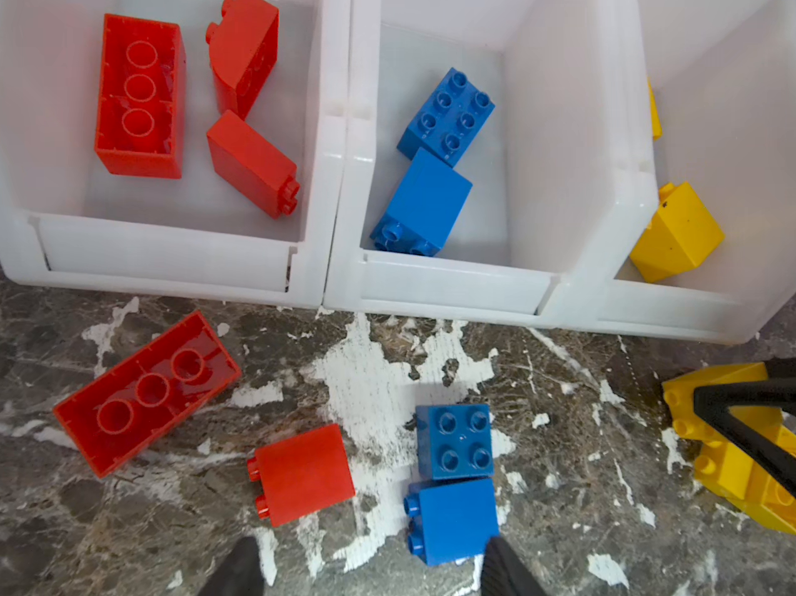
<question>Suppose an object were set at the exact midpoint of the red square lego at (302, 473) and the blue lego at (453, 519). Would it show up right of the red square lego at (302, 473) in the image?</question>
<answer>Yes.</answer>
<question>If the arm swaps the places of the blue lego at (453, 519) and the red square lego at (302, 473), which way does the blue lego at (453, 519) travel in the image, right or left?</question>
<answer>Left.</answer>
